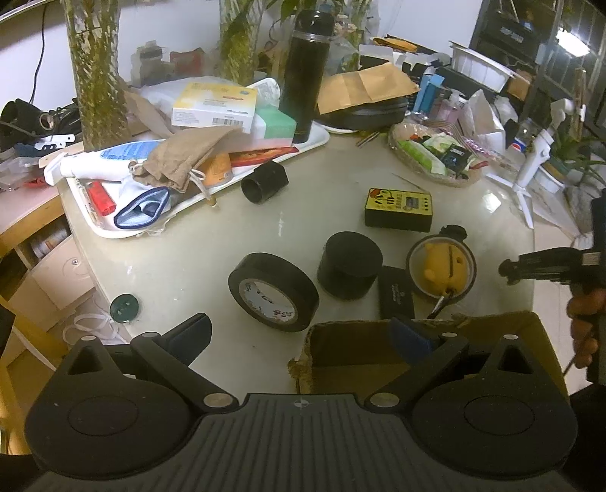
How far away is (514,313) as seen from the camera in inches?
7.76

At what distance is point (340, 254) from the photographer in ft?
0.85

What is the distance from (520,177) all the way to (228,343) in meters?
0.69

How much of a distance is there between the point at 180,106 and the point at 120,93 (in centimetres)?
12.6

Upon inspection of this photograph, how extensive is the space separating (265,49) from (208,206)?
0.88 metres

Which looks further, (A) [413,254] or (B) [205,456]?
(A) [413,254]

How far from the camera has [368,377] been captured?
0.712ft

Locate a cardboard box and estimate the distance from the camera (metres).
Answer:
[364, 356], 0.209 metres

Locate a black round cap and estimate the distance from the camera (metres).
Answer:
(350,269), 0.250 metres

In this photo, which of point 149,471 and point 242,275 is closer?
point 149,471

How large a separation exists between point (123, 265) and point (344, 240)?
23.3 centimetres

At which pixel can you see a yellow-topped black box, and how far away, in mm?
[398,208], 332 mm

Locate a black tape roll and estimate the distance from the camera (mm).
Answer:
(273, 291), 207 mm

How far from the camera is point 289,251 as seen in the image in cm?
31.1

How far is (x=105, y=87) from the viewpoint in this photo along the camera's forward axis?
0.28 m

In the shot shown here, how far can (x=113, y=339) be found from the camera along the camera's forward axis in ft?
1.94

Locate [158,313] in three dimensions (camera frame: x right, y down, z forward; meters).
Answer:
(-0.131, 0.057, 0.233)

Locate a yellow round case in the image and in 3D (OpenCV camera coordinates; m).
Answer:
(441,265), at (0.153, 0.014, 0.277)

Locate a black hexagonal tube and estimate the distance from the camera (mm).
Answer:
[265, 182], 331 mm

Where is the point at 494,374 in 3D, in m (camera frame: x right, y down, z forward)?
(0.055, 0.035, 0.061)

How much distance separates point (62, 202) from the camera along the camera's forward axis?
30.2cm

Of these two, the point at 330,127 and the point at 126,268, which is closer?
the point at 126,268

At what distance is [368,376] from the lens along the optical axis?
0.716 feet
